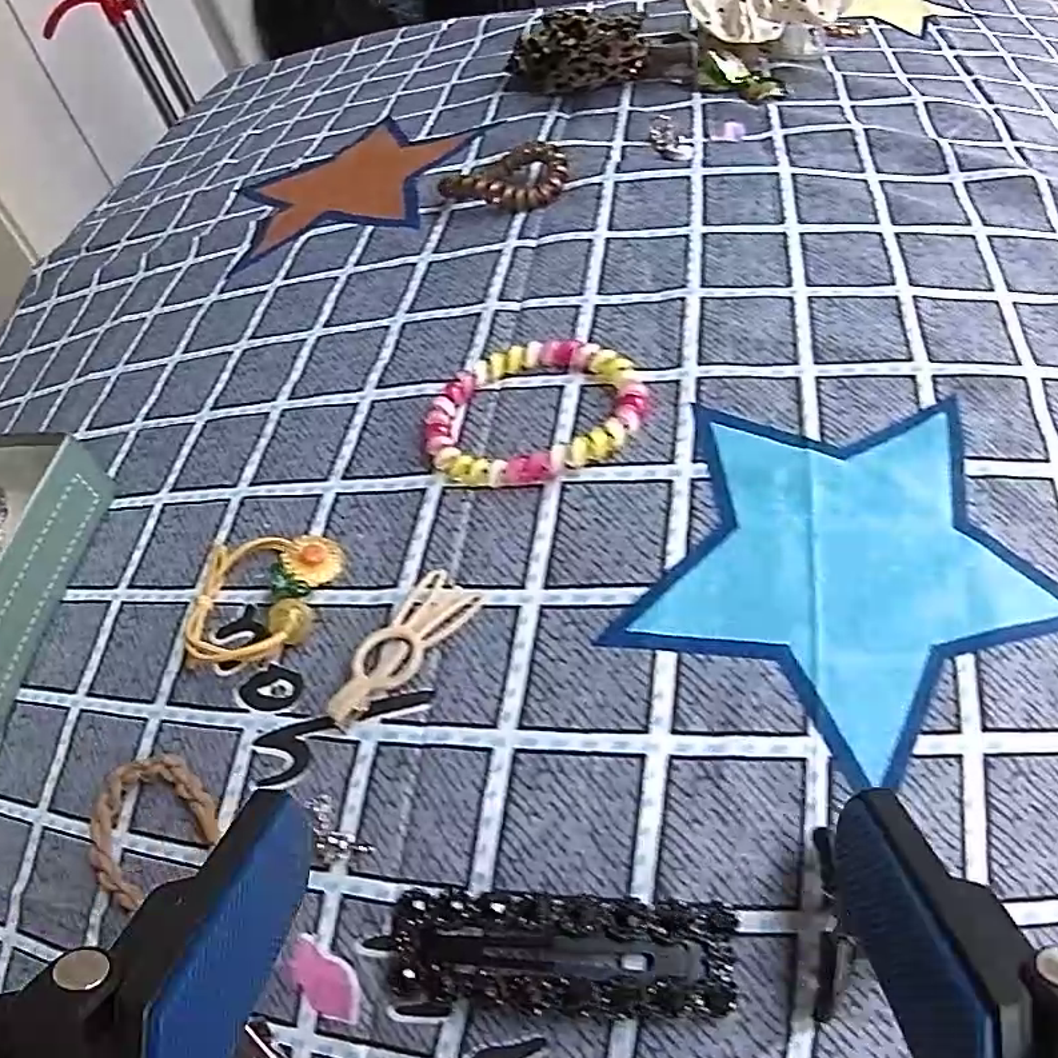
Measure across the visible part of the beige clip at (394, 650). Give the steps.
Physical span ≈ 5.2 cm
Edges: (331, 716), (457, 587)
Apparent span = sqrt((457 - 331)^2 + (716 - 587)^2) = 180 px
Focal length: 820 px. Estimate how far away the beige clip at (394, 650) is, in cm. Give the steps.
Distance from the camera = focal length * physical span / apparent span = 820 * 5.2 / 180 = 23.7 cm
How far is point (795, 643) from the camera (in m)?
0.21
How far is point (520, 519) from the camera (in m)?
0.25
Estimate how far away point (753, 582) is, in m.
0.22
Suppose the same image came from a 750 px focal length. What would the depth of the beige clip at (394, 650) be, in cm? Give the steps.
Distance from the camera = focal length * physical span / apparent span = 750 * 5.2 / 180 = 21.7 cm
